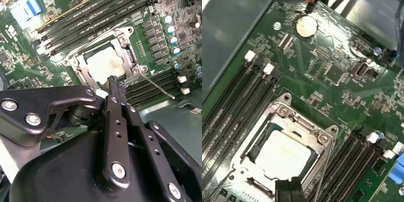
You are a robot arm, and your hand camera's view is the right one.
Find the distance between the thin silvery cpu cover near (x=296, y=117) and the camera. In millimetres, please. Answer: about 238 mm
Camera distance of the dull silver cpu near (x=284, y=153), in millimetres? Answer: about 234 mm
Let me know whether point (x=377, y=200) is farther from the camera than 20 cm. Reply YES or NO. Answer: YES
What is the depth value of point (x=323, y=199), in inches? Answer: about 9.7 in
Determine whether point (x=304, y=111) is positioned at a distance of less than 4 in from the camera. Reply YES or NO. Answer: NO
